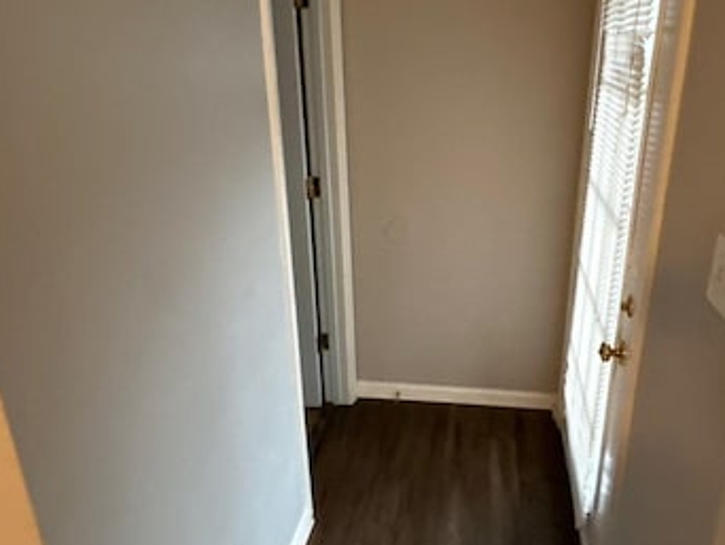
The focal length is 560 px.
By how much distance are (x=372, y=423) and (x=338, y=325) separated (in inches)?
18.7

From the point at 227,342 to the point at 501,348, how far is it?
1.55 metres

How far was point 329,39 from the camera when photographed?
83.7 inches

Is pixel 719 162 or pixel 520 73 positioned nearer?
pixel 719 162

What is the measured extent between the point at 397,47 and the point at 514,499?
5.97ft

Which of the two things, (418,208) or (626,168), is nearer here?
(626,168)

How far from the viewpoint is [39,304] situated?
82cm

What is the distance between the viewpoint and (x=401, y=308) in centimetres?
263

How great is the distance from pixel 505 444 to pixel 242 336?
1.47m

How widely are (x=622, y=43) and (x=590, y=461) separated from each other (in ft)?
4.33

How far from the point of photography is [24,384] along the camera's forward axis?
813mm

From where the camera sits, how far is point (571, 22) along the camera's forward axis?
6.45 ft

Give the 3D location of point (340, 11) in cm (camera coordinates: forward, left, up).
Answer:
(214, 8, 103)

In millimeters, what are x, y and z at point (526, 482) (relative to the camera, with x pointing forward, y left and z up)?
(2263, -672, -828)

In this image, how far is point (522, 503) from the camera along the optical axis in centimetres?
217

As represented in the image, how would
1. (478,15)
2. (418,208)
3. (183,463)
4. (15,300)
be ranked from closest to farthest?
1. (15,300)
2. (183,463)
3. (478,15)
4. (418,208)

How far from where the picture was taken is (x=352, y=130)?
234 centimetres

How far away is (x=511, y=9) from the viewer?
200cm

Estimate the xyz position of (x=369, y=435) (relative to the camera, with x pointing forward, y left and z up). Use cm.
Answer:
(259, -6, -71)

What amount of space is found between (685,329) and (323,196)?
1626 mm

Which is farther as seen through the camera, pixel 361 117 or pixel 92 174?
pixel 361 117

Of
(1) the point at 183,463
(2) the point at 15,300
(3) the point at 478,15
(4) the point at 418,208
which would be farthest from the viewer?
(4) the point at 418,208

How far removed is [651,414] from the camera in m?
1.18
